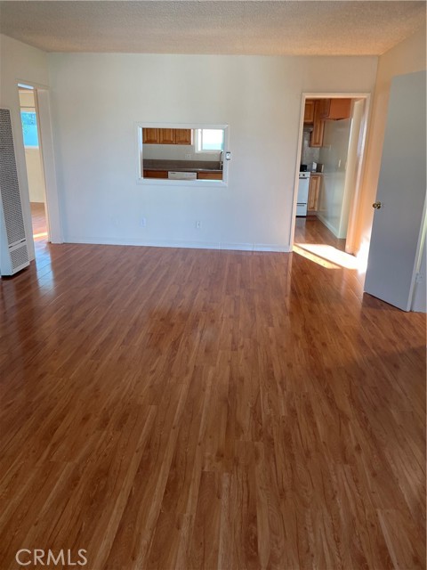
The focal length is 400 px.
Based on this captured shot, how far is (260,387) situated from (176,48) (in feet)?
14.1

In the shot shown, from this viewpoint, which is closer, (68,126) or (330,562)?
(330,562)

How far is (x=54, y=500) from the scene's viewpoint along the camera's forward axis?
178 cm

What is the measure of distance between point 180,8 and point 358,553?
12.9ft

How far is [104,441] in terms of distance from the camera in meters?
2.15

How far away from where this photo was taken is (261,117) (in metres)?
5.49

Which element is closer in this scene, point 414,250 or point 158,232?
point 414,250

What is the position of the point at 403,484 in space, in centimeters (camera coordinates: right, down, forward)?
(90, 94, 191)

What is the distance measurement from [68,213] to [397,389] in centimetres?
517

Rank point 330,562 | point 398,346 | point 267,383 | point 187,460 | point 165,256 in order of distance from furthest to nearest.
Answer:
point 165,256 > point 398,346 > point 267,383 > point 187,460 > point 330,562

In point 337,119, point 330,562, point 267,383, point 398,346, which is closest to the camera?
point 330,562

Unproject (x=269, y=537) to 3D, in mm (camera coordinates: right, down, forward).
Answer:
(230, 1026, 1646)

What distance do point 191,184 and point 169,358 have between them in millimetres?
3487

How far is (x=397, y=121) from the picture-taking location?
381 centimetres

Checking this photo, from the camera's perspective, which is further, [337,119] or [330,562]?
[337,119]

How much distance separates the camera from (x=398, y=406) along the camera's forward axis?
2496 mm

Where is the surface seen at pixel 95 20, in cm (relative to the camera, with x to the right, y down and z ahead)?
(-114, -254, 390)

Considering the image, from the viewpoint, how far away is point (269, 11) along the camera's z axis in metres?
3.42

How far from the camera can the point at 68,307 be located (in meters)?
3.86

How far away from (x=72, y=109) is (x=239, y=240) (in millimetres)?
2995

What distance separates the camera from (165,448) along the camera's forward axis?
2.11m

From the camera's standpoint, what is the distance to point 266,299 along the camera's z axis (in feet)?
13.8

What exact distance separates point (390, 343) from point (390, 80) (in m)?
3.29
